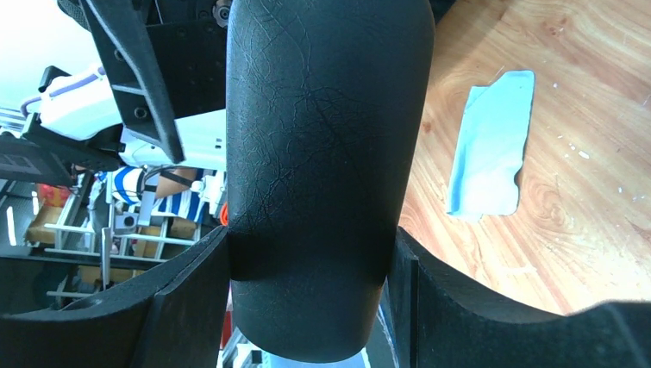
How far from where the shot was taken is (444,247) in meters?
0.397

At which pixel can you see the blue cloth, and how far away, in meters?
[491, 146], 0.362 meters

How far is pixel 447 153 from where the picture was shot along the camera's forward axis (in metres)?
0.421

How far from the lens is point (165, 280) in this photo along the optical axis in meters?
0.088

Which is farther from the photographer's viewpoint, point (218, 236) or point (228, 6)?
point (228, 6)

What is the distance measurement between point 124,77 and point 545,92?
32.5 centimetres

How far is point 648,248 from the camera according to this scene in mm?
235

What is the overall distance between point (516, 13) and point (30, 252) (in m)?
4.807

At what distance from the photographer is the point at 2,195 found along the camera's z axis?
388.2cm

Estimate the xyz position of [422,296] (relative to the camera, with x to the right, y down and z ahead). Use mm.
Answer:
(24, 28, 91)

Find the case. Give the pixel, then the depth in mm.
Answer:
(322, 151), 106 mm

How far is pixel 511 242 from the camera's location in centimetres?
32.4

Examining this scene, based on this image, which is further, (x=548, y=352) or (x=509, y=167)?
(x=509, y=167)

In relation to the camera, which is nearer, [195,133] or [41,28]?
[195,133]

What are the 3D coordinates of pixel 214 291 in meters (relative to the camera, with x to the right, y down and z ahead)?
(-0.034, 0.033, 0.113)

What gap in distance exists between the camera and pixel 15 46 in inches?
27.87

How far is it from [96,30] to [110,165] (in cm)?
37.5

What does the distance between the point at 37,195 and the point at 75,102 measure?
4.252 metres

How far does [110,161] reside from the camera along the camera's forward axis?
1.626 ft
